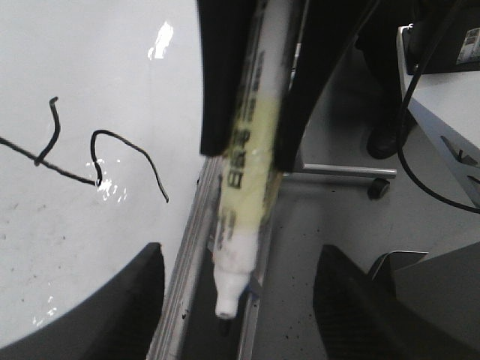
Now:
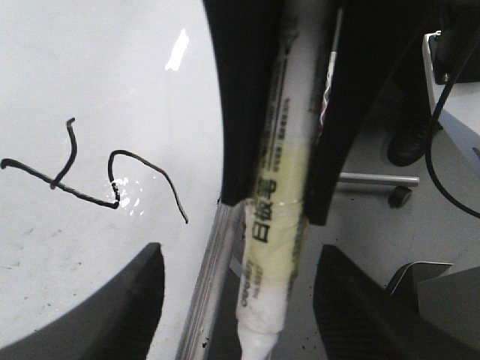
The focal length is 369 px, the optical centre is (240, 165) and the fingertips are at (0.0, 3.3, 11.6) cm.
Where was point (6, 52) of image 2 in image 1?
out of view
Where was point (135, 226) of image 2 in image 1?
[117, 203]
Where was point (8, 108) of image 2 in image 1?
out of view
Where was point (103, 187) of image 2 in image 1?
[86, 166]
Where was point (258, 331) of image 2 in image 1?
[231, 270]
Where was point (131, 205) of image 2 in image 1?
[113, 184]
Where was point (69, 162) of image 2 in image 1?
[52, 140]
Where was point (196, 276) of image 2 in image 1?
[177, 252]
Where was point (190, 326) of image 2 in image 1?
[170, 299]
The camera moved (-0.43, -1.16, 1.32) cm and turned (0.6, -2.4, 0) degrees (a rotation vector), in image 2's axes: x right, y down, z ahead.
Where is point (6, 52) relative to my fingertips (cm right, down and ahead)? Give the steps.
Match in image 1: out of view, so can't triangulate
Depth by eye: about 24.2 cm
Right of the camera: about -15.2 cm
Down from the camera: about -7.3 cm
Offset = (right, down, depth) - fingertips = (-15.2, -7.3, 24.2) - (0.0, 3.3, 11.6) = (-15.2, -10.6, 12.6) cm
Between the fingers? no
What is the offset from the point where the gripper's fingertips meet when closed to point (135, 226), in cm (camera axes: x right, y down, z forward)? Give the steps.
Match in image 1: (117, 203)
Lens distortion: small
With the camera's turn undone = (117, 203) rotated by (-0.6, 2.4, 0) degrees = (134, 206)
Disparity in y = 206 - 226 = -20 px
Pixels from centre = 206 - 165 = 41 px
Depth = (focal length * move down - pixels from centre * move ahead) / disparity = (369 * (-1.16) - 41 * 1.32) / (-20) = (-428.04 - 54.12) / (-20) = -482.16 / (-20) = 24.1 cm
Right of the camera = (x - centre x) * depth / focal length = (135 - 240) * 24.1 / 369 = -6.9 cm
Down from the camera = (y - centre y) * depth / focal length = (226 - 165) * 24.1 / 369 = 4.0 cm
Offset = (right, down, depth) - fingertips = (-6.9, 4.0, 24.1) - (0.0, 3.3, 11.6) = (-6.9, 0.7, 12.5) cm
Between the fingers? no
